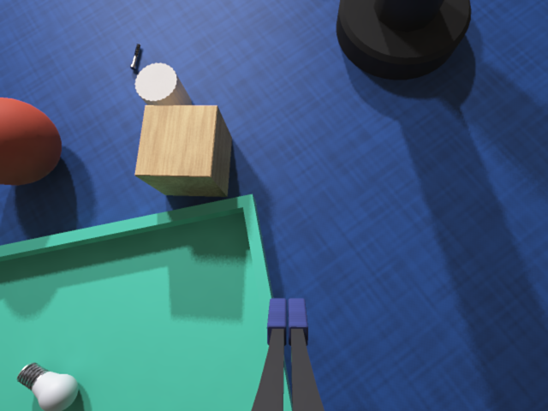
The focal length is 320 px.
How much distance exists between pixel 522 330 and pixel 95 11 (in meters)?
0.382

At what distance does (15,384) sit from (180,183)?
16.1 cm

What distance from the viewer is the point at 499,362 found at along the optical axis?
183mm

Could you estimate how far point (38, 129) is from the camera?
0.646 ft

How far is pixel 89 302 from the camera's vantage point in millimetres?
204

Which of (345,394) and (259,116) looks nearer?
(345,394)

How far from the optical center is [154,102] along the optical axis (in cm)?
20.5

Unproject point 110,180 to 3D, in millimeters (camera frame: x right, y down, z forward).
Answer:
(-117, -18, 226)

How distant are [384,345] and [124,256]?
0.568ft

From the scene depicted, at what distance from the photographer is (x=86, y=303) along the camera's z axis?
0.670 ft

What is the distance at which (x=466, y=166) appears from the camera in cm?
21.1

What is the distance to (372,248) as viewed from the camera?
0.665 ft

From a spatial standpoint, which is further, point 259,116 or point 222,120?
point 259,116

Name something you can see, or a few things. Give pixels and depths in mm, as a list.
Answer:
- tray [142,312]: 201 mm
- cap [161,86]: 205 mm
- bulb [49,387]: 177 mm
- ball [26,143]: 191 mm
- block [185,151]: 179 mm
- bolt [135,57]: 244 mm

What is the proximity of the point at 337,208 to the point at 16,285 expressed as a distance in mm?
219

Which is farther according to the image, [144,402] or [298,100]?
[298,100]

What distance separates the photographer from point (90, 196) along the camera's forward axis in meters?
0.224

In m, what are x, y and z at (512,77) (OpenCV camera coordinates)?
(0.168, -0.090, 0.223)
